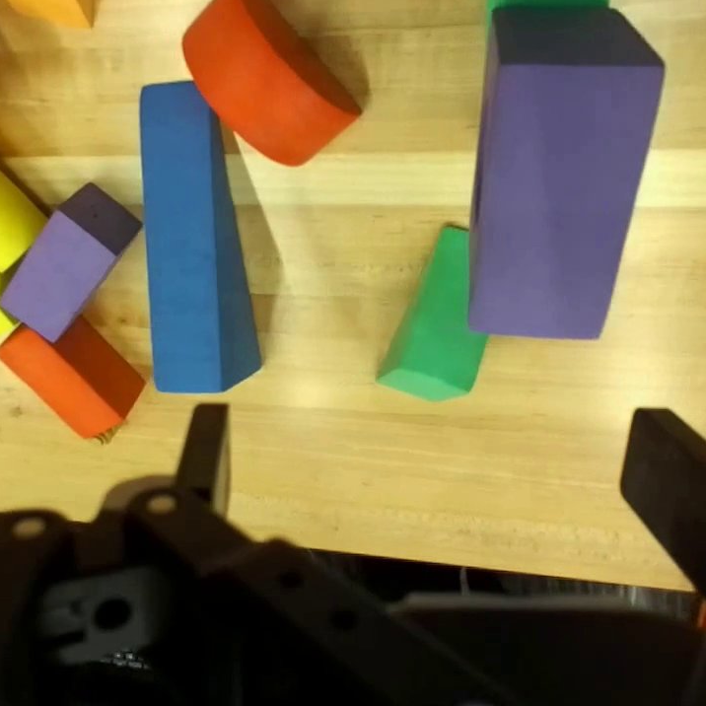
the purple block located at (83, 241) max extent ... 3 inches
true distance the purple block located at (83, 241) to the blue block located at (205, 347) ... 3 inches
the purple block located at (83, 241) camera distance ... 14 inches
